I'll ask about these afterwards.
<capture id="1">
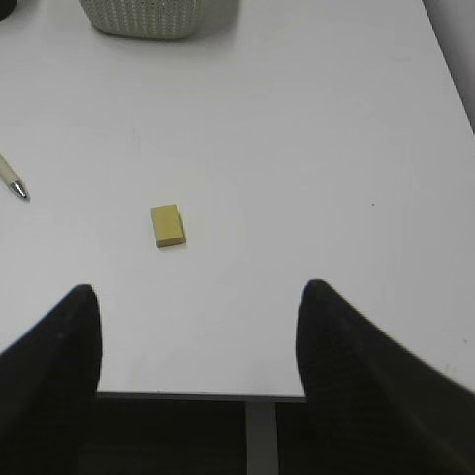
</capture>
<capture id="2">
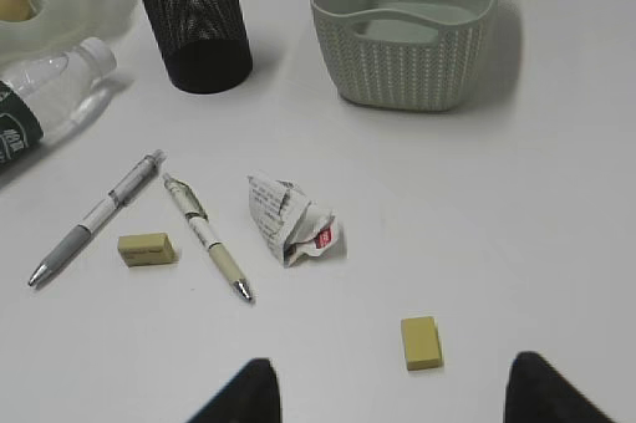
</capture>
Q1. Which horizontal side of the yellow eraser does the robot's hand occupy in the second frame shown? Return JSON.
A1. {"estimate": "left"}

